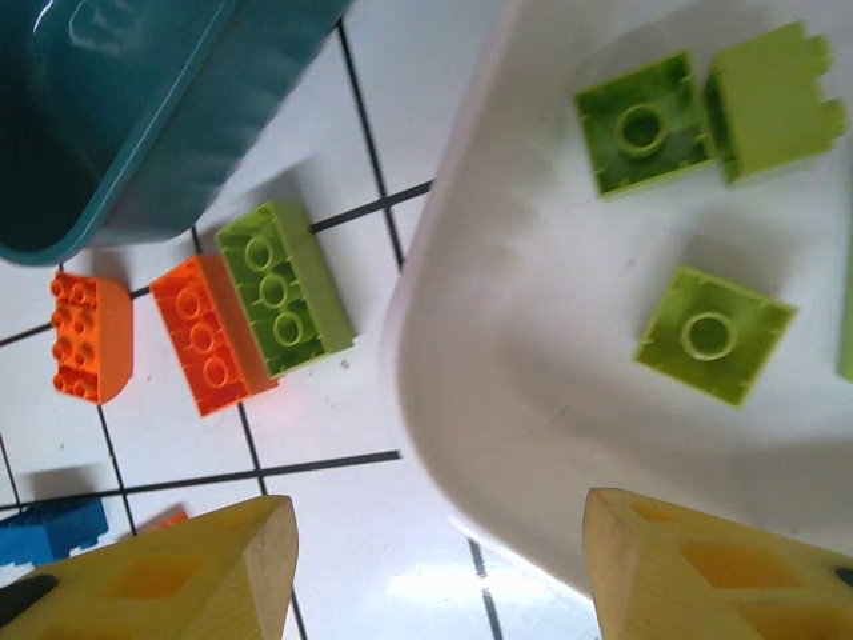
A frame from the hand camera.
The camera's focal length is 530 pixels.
Query: If horizontal pixel positions are counted from the image's right edge, is the orange brick at pixel x=196, y=299's value larger or smaller than the gripper's?
Result: larger
Query: To centre the lime green lego at pixel x=280, y=274, which direction would be counterproductive to pan, left or right?
Result: right
Query: If the gripper pulled the lime green lego at pixel x=280, y=274 sideways toward itself, which way would the lime green lego at pixel x=280, y=274 slide, right or left, from the camera's view?
Result: right
